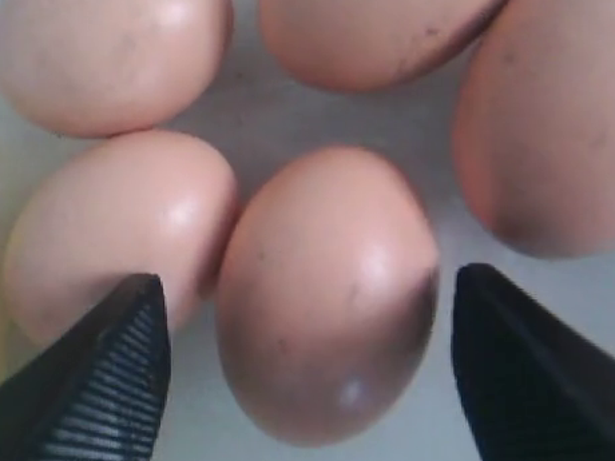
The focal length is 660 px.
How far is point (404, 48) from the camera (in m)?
0.12
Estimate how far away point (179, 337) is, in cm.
17.1
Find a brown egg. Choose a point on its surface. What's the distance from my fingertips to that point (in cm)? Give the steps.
Where the fingertips would meet: pixel (308, 319), depth ≈ 12.0 cm
Brown egg: pixel (326, 290), depth ≈ 11.1 cm
Forward = object depth − fingertip depth = 11.1 − 12.0 = -0.9 cm
Right of the fingertips ≈ 0.3 cm
Down from the fingertips ≈ -0.7 cm
Straight-line distance = √(forward² + right² + down²) = √((-0.9)² + 0.3² + (-0.7)²) = 1.2 cm
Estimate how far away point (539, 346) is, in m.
0.09
